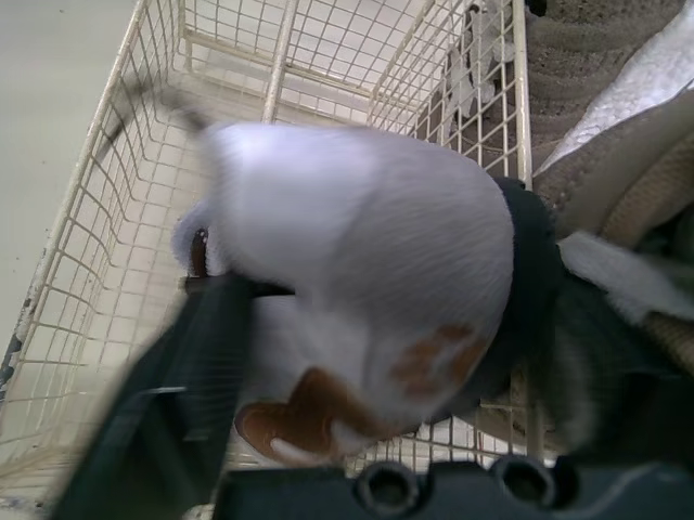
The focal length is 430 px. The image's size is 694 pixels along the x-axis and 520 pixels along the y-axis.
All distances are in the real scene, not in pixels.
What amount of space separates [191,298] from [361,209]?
0.131 ft

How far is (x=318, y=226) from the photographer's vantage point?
0.067m

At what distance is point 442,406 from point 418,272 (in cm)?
3.1

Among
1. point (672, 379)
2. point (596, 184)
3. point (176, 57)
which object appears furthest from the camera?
point (176, 57)

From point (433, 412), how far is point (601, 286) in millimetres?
39

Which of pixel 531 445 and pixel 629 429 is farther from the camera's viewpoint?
pixel 531 445

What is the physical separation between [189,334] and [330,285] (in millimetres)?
26

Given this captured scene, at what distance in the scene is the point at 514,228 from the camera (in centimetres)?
8.0

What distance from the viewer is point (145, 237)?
256 millimetres

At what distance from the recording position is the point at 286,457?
9.4 cm

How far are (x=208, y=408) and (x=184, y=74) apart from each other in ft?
0.937

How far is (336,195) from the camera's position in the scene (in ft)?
0.220

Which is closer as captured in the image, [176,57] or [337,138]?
[337,138]

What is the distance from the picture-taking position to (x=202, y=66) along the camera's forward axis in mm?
298

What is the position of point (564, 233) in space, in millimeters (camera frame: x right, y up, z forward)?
(47, 5, 92)

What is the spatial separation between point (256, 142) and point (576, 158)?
0.243ft

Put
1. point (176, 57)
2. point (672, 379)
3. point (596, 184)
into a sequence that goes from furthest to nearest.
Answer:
point (176, 57) → point (596, 184) → point (672, 379)

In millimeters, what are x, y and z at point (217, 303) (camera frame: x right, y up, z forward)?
(-24, -9, 79)

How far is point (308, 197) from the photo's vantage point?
0.069 meters

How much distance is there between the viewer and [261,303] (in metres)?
0.079

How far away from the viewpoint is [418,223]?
0.224 ft

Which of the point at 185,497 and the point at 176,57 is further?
the point at 176,57

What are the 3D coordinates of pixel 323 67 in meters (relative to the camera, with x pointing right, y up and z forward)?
(-0.018, 0.148, 0.332)
